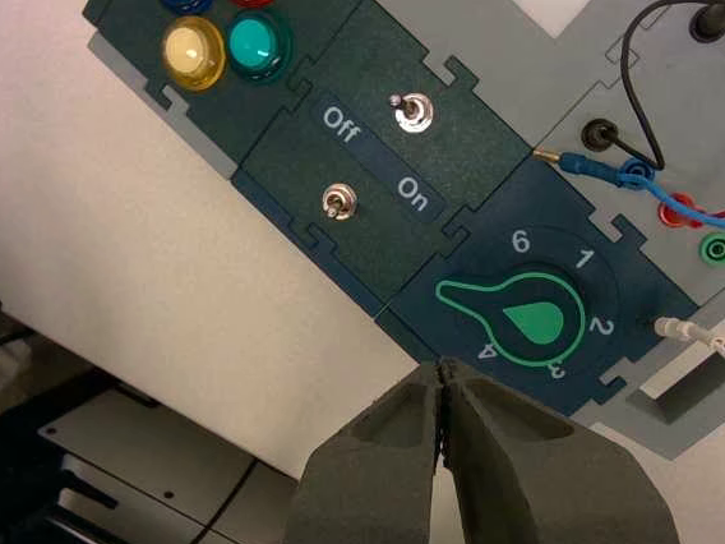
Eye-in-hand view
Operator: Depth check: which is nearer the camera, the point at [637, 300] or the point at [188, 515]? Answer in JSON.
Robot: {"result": "point at [637, 300]"}
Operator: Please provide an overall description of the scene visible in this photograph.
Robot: A dark gripper is positioned over a control panel made of interlocking dark and grey tiles, which lies diagonally on a pale surface. The panel carries coloured domes, two toggle switches, a green-outlined rotary control and several sockets with cables nearby. Part of a darker area with pale panels is visible at the lower left.
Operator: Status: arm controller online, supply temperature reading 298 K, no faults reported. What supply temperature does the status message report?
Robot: The status message reports a supply temperature of 298 K.
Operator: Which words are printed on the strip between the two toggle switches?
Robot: The words "Off" and "On" are printed on the strip.
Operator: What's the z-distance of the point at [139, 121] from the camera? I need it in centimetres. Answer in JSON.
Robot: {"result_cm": 38.8}
